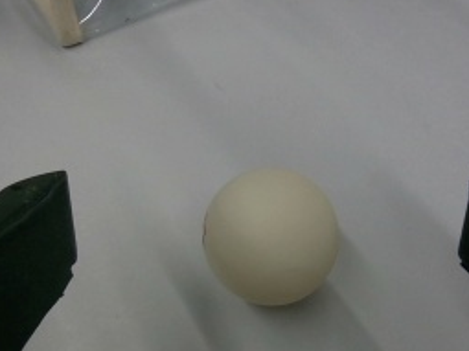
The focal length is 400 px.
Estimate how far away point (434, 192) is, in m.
0.150
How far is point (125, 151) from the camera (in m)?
0.162
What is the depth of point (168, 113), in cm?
17.4
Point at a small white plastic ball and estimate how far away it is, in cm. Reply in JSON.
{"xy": [269, 237], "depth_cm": 10.2}
